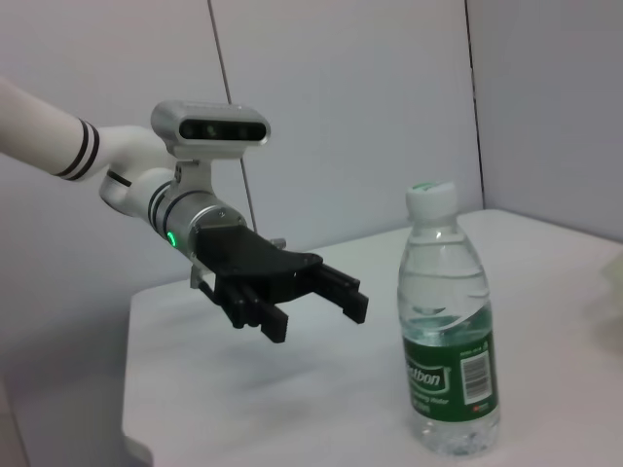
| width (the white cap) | 3.0 cm. |
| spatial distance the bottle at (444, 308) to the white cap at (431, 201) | 6.8 cm. |
